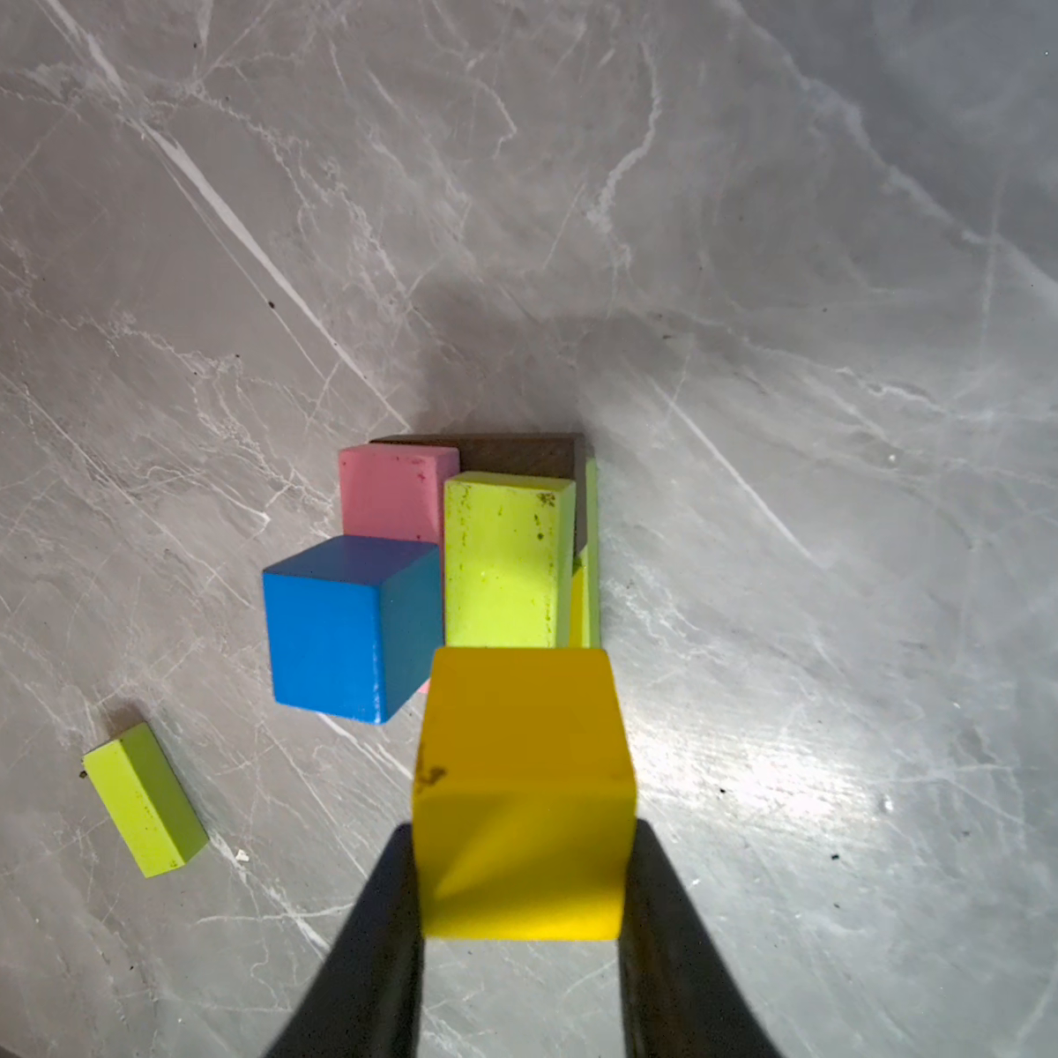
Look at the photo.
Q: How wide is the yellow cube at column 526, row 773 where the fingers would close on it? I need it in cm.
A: 2.9
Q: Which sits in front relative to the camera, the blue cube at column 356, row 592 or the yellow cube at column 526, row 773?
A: yellow cube
